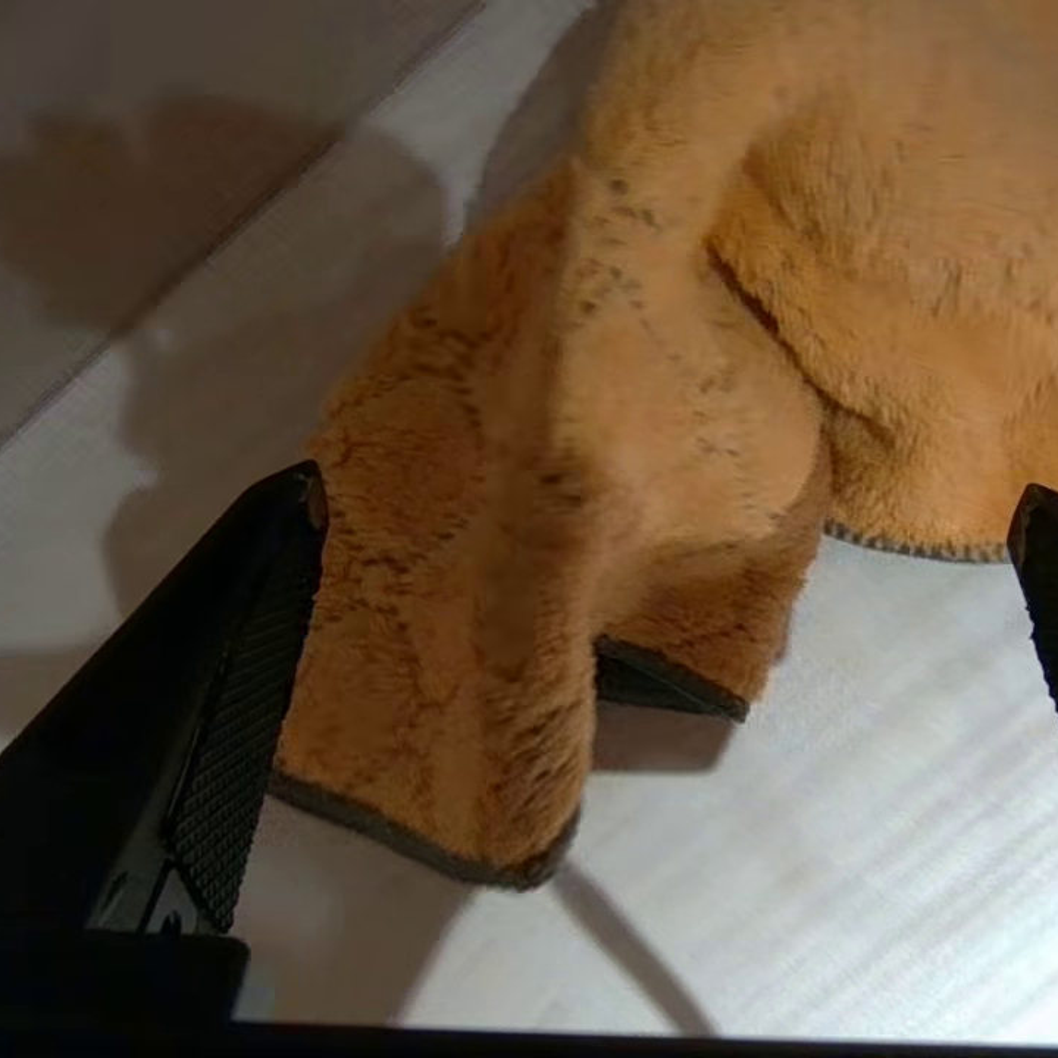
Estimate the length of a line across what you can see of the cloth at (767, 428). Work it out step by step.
Actual span ≈ 10.7 cm
Opposite edges: (483, 218), (941, 558)
Apparent span = √((941 - 483)² + (558 - 218)²) = 570 px
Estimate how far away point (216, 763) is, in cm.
8.6
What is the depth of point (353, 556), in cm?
16.4
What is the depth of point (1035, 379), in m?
0.166
